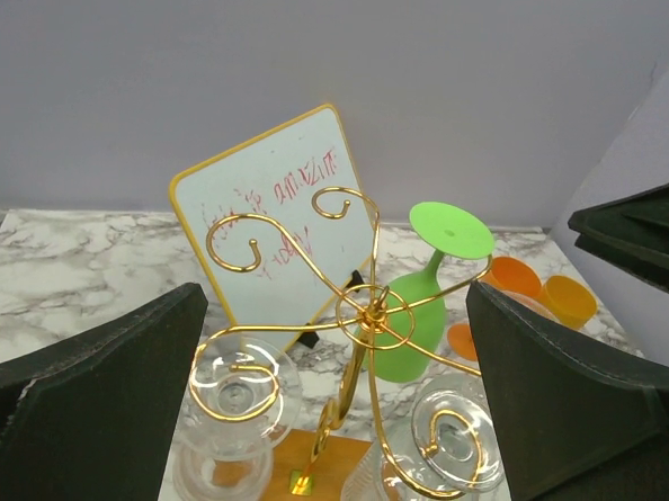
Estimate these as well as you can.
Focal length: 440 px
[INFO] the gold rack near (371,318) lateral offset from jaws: Right by 17 mm
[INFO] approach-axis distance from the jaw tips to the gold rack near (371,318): 72 mm
